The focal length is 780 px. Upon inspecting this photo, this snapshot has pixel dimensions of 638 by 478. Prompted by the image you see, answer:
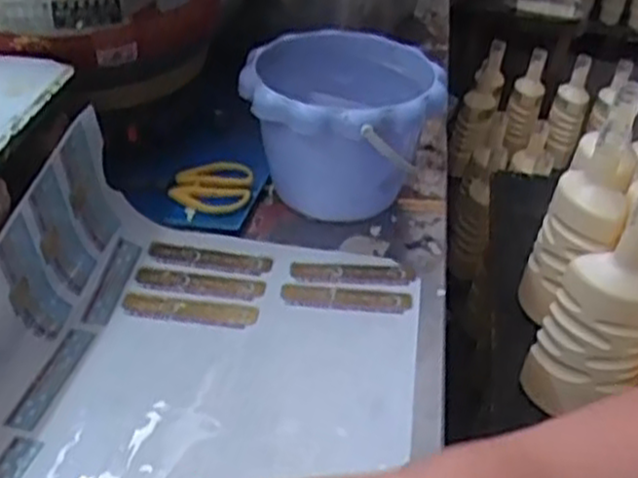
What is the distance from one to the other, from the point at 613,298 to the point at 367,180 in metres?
0.295

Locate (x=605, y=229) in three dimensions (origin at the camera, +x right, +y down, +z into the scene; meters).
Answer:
(0.313, -0.011, 0.847)

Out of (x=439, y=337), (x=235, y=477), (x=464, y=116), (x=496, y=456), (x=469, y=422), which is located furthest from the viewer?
(x=464, y=116)

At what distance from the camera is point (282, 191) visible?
0.640 m

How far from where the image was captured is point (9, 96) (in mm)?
485

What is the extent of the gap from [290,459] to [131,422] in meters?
0.096

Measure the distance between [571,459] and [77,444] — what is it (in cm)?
27.6

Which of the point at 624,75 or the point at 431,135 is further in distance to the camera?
the point at 624,75

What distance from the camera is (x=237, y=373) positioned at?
490 mm

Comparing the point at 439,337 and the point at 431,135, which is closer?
the point at 439,337

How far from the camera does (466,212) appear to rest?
152.3cm

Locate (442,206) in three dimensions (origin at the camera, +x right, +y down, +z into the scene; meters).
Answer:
(0.106, -0.028, 0.666)

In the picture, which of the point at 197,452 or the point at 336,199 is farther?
the point at 336,199

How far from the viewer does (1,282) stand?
46.3cm

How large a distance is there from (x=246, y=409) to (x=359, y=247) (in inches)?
7.24

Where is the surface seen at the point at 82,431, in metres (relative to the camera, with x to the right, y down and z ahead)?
(-0.135, 0.110, 0.450)

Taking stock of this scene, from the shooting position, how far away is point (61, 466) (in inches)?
16.94

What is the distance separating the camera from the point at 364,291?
56.6 centimetres

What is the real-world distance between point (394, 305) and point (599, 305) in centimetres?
27.2

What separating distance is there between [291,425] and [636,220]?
0.398 metres

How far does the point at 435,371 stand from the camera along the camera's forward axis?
498 mm

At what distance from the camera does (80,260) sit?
0.549 metres

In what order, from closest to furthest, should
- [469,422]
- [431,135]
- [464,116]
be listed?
[431,135], [469,422], [464,116]
